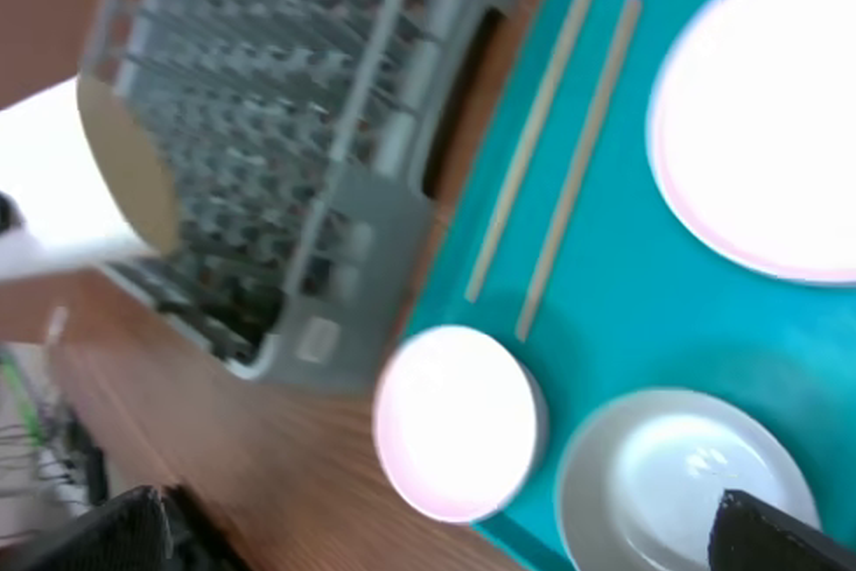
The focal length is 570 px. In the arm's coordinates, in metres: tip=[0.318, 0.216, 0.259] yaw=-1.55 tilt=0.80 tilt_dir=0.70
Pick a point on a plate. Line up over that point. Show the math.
Plate: at (669, 447)
Spot straight below the gripper: (697, 443)
Gap right in the image ≈ -0.015 m
Gap up in the image ≈ -0.003 m
Image right, in the arm's axes = (cos(yaw), sin(yaw)) = (cos(-1.55), sin(-1.55)) = (0.021, -1.000)
Image up, in the arm's axes = (-sin(yaw), cos(yaw)) = (1.000, 0.021)
Move = gap right × image right + gap up × image up = -0.015 × (0.021, -1.000) + (-0.003) × (1.000, 0.021) = (-0.003, 0.015) m
New position = tip + move = (0.318, 0.216) + (-0.003, 0.015) = (0.315, 0.231) m
Length of the move = √((-0.003)² + 0.015²) = 0.015 m
Lined up already (within 0.02 m)? 0.015 < 0.02, so yes
